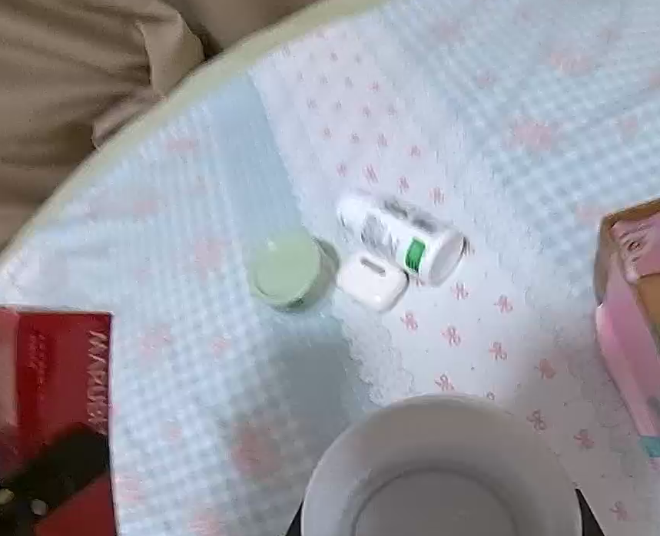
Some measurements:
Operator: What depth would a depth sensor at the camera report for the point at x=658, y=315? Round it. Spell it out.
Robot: Twenty-nine centimetres
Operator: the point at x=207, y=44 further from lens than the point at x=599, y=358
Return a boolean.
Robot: True
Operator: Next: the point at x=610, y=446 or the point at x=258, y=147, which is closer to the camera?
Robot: The point at x=610, y=446
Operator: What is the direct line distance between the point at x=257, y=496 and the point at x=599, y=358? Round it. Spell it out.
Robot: Thirty centimetres
